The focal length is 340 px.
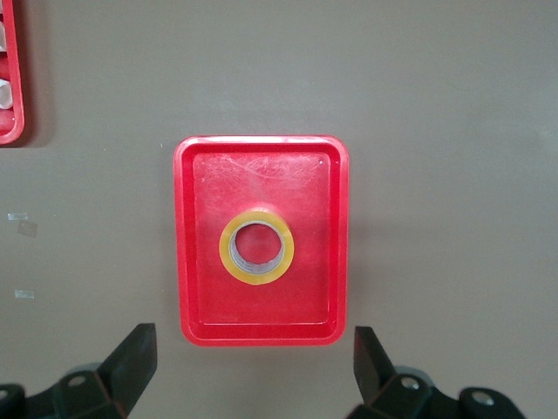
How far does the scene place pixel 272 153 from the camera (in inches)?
21.09

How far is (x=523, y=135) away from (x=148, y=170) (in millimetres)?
604

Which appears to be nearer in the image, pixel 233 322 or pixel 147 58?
pixel 147 58

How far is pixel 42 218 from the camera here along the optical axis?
547mm

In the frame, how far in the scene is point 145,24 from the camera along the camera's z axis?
1.678 feet

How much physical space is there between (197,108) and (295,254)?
0.919ft

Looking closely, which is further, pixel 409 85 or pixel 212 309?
pixel 212 309

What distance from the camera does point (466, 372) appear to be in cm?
58.5

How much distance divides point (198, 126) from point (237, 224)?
0.559 ft

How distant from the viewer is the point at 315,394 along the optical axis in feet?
1.93

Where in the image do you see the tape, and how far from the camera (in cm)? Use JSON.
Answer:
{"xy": [256, 246], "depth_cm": 55.5}

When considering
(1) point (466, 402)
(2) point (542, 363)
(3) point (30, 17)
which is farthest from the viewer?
(2) point (542, 363)

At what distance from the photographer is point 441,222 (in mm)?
552

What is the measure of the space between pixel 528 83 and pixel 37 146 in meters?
0.78

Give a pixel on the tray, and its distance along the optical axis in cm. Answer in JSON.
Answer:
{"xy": [200, 298], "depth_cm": 56.5}

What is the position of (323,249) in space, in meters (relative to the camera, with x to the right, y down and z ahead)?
(0.069, 0.063, 0.556)

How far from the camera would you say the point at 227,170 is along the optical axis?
1.768 ft

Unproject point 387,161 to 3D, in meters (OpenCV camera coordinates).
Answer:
(0.170, -0.078, 0.540)

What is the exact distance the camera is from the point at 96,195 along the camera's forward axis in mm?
543
